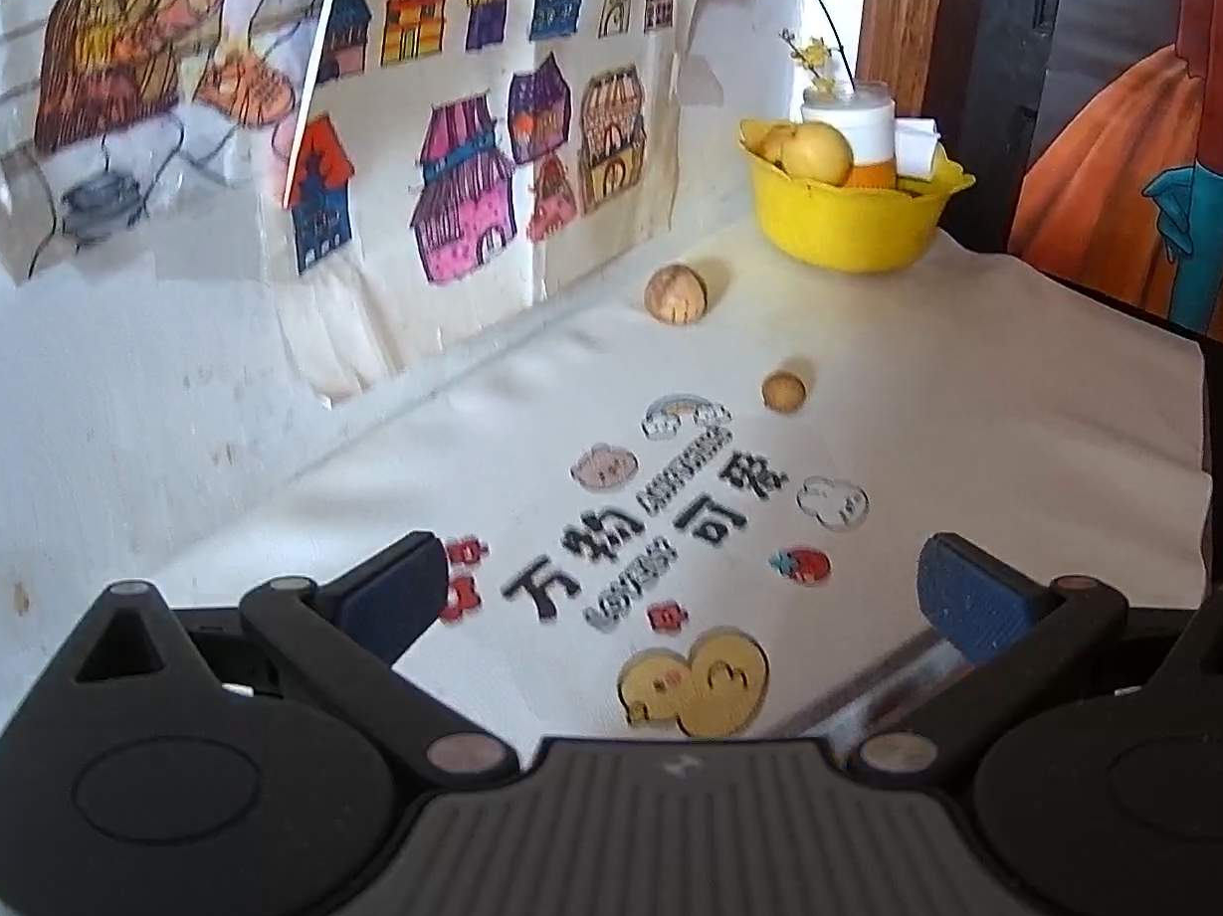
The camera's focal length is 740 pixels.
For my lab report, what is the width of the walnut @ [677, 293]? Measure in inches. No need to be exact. about 2 in
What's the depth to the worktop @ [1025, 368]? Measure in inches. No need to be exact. about 21 in
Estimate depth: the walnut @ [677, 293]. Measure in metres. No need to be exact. about 0.55 m
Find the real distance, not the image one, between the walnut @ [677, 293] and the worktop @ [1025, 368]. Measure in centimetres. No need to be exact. about 28 cm
